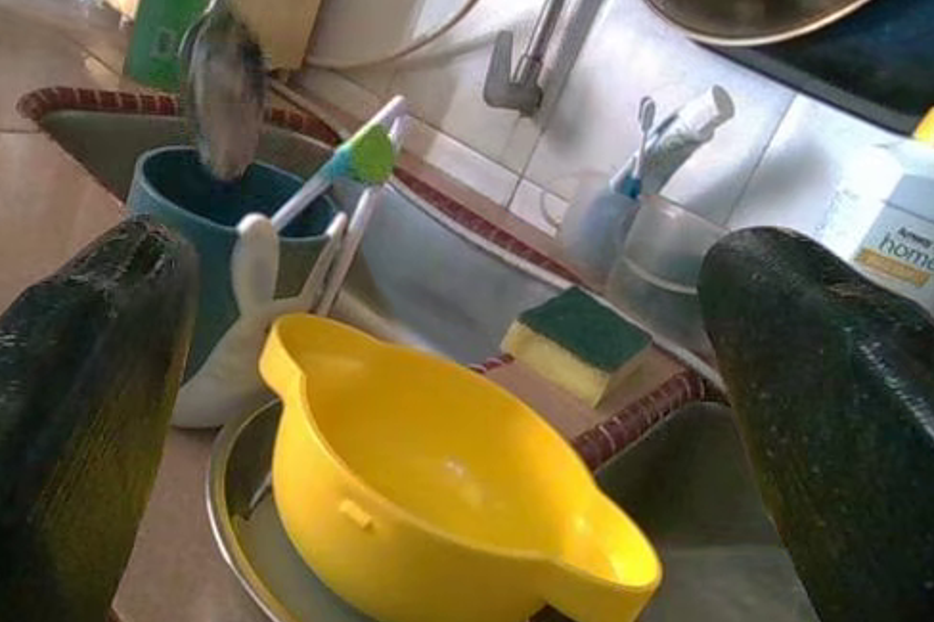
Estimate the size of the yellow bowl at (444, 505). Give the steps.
Actual size ≈ 11.7 cm
Edges: (279, 423), (644, 605)
Apparent size = sqrt((644 - 279)^2 + (605 - 423)^2) = 408 px
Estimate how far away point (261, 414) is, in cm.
28.6
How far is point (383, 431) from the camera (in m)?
0.29
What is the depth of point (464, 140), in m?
0.79
